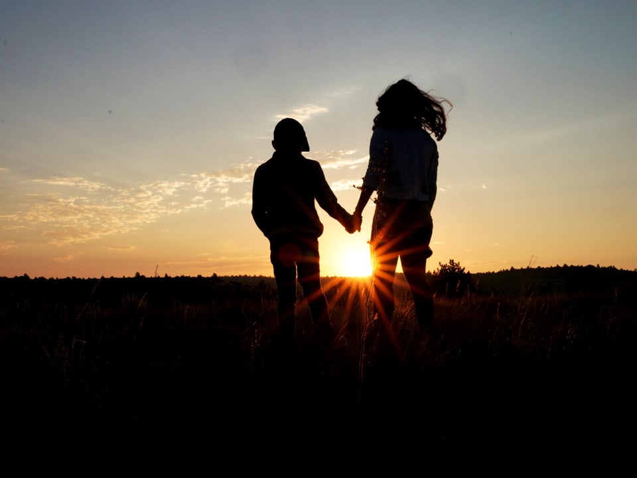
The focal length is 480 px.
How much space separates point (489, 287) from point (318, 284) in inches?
476

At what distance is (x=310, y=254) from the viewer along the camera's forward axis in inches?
168

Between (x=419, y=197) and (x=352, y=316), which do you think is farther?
(x=352, y=316)

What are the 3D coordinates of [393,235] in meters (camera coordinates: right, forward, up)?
(0.66, 4.24, 0.03)

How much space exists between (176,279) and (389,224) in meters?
9.57

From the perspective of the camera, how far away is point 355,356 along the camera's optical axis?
11.0ft

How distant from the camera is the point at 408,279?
4379 mm

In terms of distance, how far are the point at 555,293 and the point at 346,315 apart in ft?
23.8

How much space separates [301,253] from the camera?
167 inches

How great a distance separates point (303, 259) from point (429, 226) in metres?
1.17

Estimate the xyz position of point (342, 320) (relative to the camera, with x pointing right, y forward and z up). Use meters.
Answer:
(0.26, 5.26, -0.90)

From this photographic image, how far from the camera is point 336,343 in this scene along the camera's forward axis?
3723 mm

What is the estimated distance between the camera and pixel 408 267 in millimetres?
4328

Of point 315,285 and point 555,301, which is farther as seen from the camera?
point 555,301

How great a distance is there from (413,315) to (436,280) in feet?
26.4

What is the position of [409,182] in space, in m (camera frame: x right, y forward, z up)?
(0.80, 4.20, 0.49)

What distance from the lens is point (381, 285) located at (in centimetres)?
422

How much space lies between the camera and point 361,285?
7582 millimetres

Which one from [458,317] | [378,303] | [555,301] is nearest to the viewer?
[378,303]

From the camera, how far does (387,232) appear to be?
13.9 feet

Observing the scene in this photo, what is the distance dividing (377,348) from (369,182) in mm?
1326

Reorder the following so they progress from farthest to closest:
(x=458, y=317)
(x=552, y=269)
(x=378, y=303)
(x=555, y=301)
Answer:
(x=552, y=269), (x=555, y=301), (x=458, y=317), (x=378, y=303)
